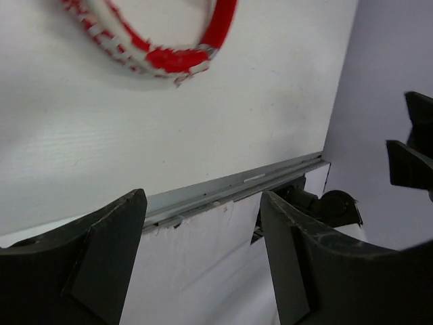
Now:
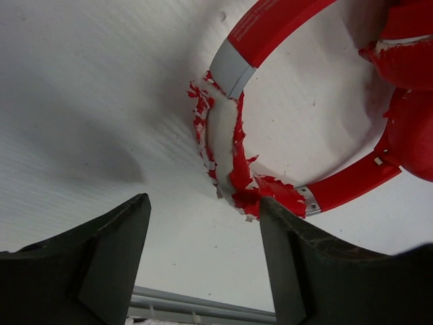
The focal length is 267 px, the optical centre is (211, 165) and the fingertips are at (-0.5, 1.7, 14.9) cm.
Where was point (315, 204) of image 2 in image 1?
[212, 48]
